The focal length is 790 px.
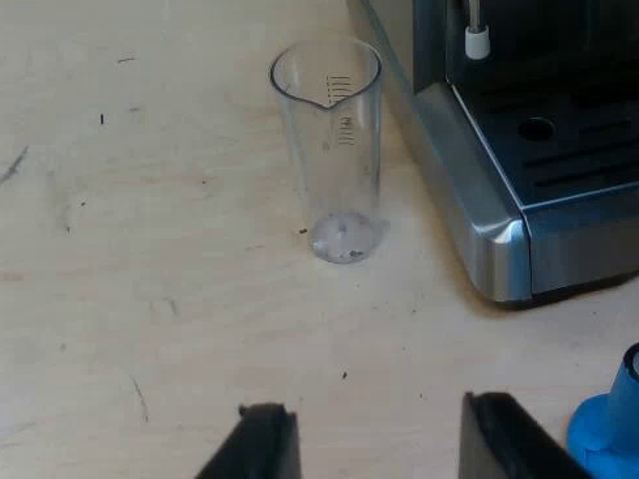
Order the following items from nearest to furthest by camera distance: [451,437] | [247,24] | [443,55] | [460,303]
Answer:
[451,437] < [460,303] < [443,55] < [247,24]

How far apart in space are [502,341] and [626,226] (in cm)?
8.3

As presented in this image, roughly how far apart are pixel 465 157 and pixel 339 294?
0.10 metres

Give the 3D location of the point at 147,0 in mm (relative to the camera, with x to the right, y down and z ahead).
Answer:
(-139, -193, 666)

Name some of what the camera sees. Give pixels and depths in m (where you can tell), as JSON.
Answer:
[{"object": "slotted drip tray", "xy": [637, 116], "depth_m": 0.421}, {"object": "blue tamper", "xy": [637, 419], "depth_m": 0.314}, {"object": "espresso machine", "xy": [610, 142], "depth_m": 0.409}, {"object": "empty clear measuring glass", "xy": [332, 149]}]

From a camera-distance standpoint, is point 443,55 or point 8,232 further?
point 8,232

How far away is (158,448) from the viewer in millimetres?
376

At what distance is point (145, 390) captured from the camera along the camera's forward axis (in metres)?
0.40

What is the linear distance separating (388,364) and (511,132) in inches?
5.53

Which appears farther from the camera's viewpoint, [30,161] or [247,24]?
[247,24]

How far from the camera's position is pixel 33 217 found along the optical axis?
49.7cm

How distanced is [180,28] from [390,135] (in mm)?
213

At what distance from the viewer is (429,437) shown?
0.36m

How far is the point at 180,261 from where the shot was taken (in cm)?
45.9

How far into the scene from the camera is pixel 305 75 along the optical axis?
39.5cm

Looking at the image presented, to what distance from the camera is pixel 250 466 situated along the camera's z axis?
93 mm

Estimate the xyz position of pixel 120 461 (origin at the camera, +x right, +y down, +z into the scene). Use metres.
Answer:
(-0.093, 0.104, 0.374)

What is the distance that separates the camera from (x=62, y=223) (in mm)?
491
